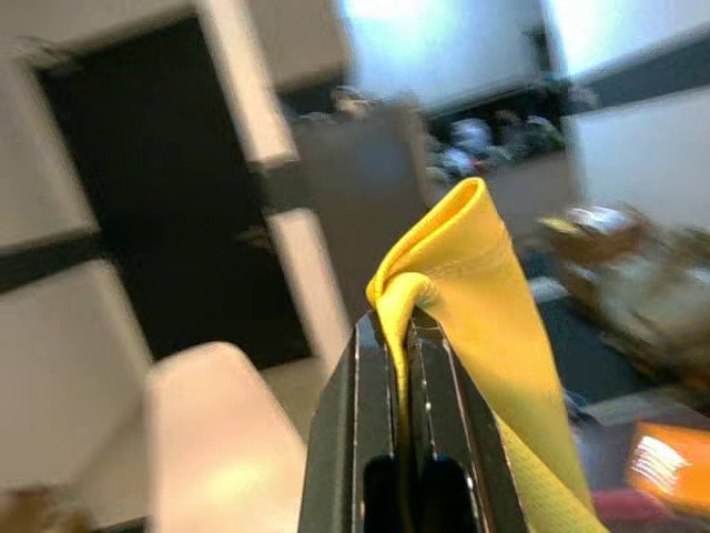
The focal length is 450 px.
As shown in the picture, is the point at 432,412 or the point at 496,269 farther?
the point at 496,269

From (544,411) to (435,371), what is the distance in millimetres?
53

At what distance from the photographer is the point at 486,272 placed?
0.375 ft

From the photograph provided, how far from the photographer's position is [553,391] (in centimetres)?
11.7

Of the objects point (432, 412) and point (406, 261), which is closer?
point (432, 412)

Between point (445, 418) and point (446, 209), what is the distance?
5.7 cm

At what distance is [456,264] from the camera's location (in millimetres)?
110

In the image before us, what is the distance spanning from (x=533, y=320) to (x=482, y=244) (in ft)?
0.092

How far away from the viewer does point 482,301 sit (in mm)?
114

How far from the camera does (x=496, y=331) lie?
0.374ft

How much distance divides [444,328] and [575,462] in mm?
55

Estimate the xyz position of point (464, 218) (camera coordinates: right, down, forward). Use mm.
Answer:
(25, -11, 108)

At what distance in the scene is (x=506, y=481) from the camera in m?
0.066

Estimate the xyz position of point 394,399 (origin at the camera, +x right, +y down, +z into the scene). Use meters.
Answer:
(0.006, 0.022, 0.074)

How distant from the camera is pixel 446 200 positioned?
0.375ft

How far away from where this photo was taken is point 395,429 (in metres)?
0.070

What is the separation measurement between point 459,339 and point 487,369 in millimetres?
10

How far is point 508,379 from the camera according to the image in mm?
111

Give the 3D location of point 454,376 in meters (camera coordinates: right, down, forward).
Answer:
(0.016, 0.019, 0.077)

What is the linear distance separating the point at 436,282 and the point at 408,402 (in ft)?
0.119
